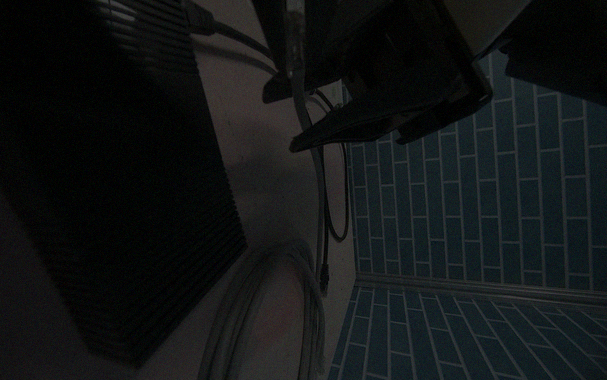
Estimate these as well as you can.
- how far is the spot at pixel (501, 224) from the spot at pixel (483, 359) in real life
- roughly 0.322 meters
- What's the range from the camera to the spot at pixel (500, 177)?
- Roughly 0.555 meters from the viewpoint.
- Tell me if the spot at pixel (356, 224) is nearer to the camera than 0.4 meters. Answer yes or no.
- no
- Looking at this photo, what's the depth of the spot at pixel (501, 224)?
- 0.558 meters from the camera.
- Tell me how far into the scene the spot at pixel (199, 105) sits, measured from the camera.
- 0.100 meters from the camera.
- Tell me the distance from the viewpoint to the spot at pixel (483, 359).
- Roughly 0.392 meters.
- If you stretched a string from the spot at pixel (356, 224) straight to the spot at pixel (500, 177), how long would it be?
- About 0.394 meters apart.
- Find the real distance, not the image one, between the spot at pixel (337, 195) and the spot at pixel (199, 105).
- About 0.416 meters, straight-line.
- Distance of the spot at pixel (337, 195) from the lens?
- Close to 0.488 meters.
